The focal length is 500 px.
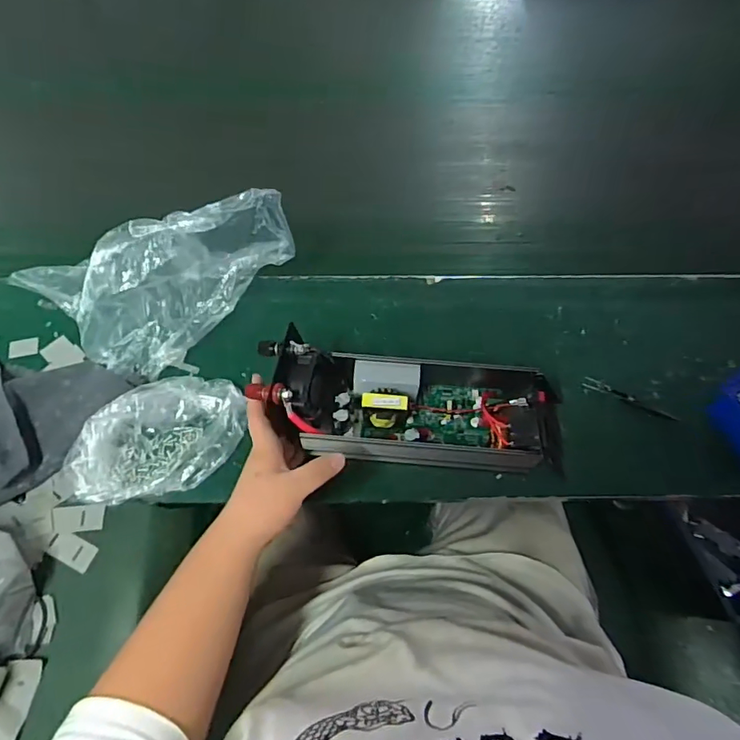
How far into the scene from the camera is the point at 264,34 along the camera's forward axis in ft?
4.040

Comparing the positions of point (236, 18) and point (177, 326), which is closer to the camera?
point (177, 326)

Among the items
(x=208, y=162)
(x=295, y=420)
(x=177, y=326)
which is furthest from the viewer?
(x=208, y=162)

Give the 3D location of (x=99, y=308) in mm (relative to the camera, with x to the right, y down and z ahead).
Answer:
(-319, -72, 588)

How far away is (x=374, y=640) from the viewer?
1.401 ft

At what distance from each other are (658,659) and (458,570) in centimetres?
89.6

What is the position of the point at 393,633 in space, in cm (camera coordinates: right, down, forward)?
(2.0, 22.8, 43.1)

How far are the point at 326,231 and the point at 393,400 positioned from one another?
1.090m

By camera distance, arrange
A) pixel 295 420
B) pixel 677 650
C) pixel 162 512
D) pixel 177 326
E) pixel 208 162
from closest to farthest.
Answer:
pixel 295 420 → pixel 162 512 → pixel 177 326 → pixel 677 650 → pixel 208 162

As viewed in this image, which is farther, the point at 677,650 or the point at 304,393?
the point at 677,650

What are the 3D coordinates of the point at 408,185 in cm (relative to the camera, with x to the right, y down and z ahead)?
(10.1, -49.1, 132.6)

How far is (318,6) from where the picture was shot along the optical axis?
118.7 centimetres

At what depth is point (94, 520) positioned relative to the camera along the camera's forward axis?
0.506 m

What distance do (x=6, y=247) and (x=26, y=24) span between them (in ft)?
1.785

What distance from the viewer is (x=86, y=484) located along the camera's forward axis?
1.678 feet

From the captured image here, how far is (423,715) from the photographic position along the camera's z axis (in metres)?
0.328

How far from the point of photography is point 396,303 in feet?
2.088

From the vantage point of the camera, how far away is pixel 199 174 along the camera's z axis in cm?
145.1

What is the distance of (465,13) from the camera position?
102.2cm

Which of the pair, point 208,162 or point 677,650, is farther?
point 208,162

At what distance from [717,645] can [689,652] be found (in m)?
0.060

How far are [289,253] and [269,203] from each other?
0.282ft

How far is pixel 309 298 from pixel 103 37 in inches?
44.30
